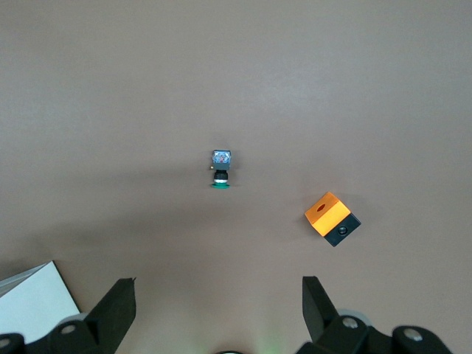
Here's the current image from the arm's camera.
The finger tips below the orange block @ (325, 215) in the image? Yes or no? yes
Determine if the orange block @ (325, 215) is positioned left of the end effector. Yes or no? no
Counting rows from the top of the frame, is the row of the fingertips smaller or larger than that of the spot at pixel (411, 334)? smaller
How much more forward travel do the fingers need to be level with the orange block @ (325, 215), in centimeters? 37.6
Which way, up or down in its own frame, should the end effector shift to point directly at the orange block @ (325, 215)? down
